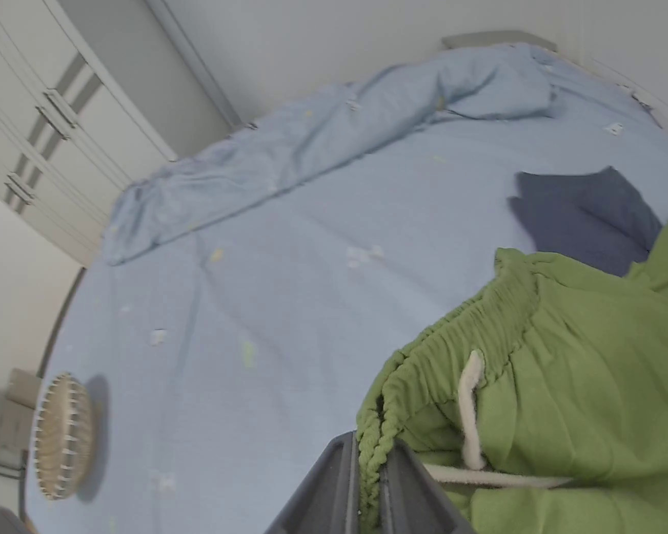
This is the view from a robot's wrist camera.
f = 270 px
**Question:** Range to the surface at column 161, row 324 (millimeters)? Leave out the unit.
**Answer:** 455

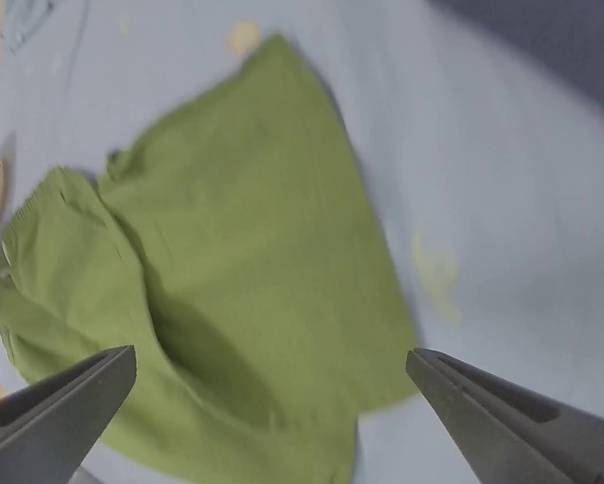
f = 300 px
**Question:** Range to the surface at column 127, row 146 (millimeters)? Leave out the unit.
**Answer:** 256

